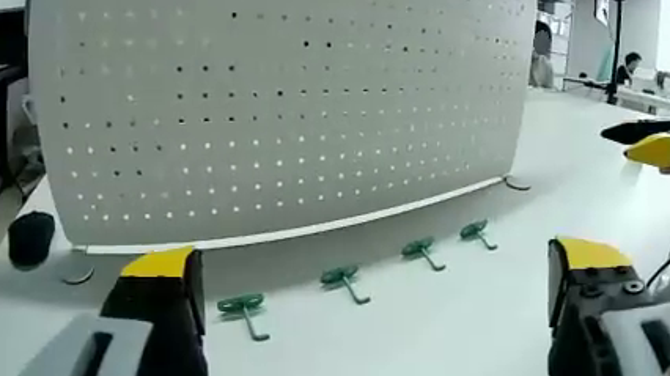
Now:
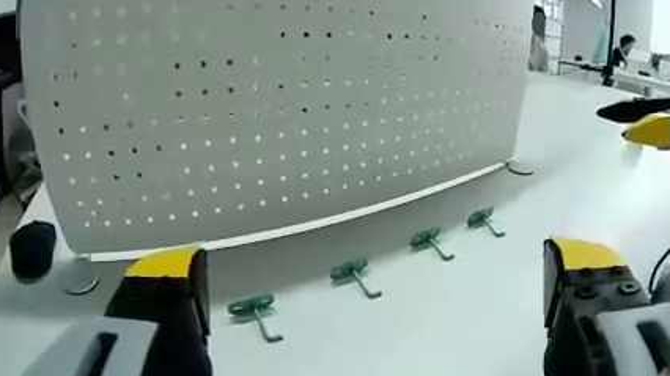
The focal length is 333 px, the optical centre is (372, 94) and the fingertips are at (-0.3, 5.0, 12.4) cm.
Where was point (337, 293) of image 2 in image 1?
[327, 297]
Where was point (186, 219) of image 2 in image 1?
[183, 218]
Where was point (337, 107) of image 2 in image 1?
[335, 116]
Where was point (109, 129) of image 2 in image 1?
[112, 127]
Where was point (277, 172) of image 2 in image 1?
[274, 177]
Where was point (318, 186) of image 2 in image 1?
[313, 192]
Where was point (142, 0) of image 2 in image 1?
[149, 4]
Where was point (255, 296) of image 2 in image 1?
[245, 295]
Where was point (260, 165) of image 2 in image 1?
[257, 170]
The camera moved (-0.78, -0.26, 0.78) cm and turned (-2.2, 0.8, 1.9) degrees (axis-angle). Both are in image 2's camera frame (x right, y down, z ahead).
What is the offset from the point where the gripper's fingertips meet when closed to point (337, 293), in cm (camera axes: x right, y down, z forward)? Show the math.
Match in image 1: (327, 297)
Lens distortion: too large to triangulate
Estimated depth ≈ 27.7 cm
Right of the camera ≈ -3.4 cm
Down from the camera ≈ 19.0 cm
From the fingertips = (right, down, depth) − fingertips = (-3.4, 19.0, 27.7) − (-0.3, 5.0, 12.4) = (-3.1, 14.0, 15.3) cm
If I closed now, would that point be between the fingertips? no
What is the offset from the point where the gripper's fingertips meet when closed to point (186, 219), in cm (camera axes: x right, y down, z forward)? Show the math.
Match in image 1: (183, 218)
Lens distortion: too large to triangulate
Estimated depth ≈ 29.3 cm
Right of the camera ≈ -19.6 cm
Down from the camera ≈ 13.1 cm
From the fingertips = (right, down, depth) − fingertips = (-19.6, 13.1, 29.3) − (-0.3, 5.0, 12.4) = (-19.3, 8.1, 16.9) cm
If I closed now, would that point be between the fingertips? no
